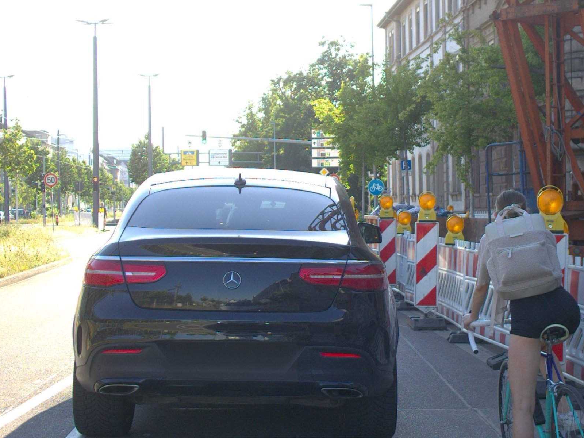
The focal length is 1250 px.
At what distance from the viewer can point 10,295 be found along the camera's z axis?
65.3 ft

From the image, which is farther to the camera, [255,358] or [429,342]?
[429,342]

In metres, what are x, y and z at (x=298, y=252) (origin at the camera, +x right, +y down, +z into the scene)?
(0.04, 0.19, 7.09)

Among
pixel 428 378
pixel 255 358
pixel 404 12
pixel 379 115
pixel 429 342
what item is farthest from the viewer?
pixel 404 12

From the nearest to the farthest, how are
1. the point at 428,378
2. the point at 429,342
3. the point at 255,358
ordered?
the point at 255,358 < the point at 428,378 < the point at 429,342

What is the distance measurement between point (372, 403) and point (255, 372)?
0.78 metres

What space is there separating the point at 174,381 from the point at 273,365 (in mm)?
565

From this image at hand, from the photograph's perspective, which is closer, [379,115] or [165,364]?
[165,364]

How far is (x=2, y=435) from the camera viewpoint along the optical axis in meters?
8.16

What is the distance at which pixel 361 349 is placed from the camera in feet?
23.1

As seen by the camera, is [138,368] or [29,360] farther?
[29,360]

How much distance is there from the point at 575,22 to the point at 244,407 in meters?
9.94

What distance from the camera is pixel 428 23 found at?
63916 millimetres

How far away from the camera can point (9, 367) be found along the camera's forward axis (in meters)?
11.3

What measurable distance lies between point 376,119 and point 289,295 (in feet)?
122

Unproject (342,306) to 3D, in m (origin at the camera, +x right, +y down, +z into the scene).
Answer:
(0.29, 0.49, 7.13)

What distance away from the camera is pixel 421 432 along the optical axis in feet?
27.5

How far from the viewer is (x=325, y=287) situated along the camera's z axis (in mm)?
7071

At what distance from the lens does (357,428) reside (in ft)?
25.3

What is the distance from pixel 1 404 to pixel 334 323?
10.9 ft

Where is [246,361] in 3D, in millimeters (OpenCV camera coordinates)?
(-260, 799, 7077)

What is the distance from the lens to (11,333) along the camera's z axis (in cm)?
1415

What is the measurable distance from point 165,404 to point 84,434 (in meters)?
0.57
